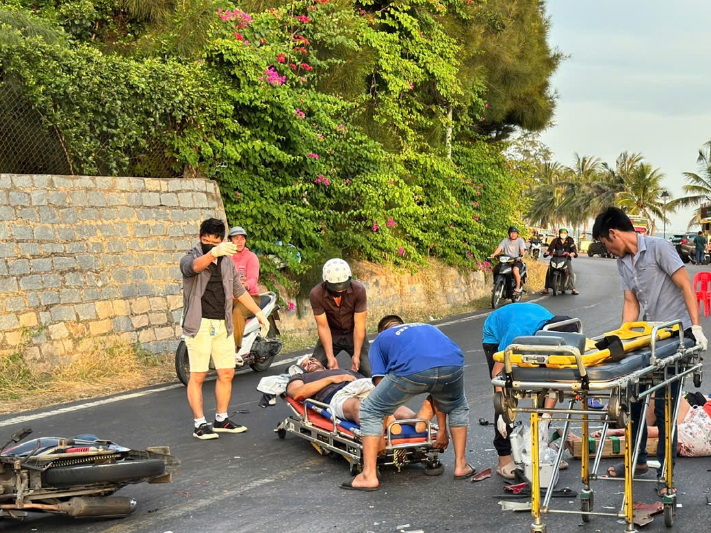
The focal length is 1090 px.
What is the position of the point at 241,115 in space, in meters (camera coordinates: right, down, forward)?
(-1.81, -2.39, 17.17)

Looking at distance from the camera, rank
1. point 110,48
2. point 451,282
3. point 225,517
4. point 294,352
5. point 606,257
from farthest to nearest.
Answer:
1. point 606,257
2. point 451,282
3. point 110,48
4. point 294,352
5. point 225,517

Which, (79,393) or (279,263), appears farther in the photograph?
(279,263)

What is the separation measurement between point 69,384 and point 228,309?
3.65 meters

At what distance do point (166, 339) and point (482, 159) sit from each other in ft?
52.6

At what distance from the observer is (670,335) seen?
646 centimetres

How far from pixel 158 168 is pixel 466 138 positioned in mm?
16329

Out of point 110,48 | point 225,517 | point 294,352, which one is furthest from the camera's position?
point 110,48

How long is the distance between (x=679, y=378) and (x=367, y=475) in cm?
218

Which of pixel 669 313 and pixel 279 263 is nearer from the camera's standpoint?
pixel 669 313

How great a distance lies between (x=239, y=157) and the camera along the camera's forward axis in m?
16.8

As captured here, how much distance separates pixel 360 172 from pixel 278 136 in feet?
9.86

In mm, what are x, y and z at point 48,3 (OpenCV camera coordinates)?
(-5452, -4675, 19235)

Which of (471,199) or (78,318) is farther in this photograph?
(471,199)

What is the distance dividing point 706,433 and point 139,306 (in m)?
8.26

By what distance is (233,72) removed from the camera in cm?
1672

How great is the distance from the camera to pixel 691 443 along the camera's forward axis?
8417 mm

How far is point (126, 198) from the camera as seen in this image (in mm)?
14707

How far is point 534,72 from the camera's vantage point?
34.3m

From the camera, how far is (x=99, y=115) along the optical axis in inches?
577

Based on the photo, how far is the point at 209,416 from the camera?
10.2 m

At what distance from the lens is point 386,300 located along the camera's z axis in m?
22.0

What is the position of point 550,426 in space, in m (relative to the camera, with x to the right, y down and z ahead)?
(1.59, 1.30, 8.92)
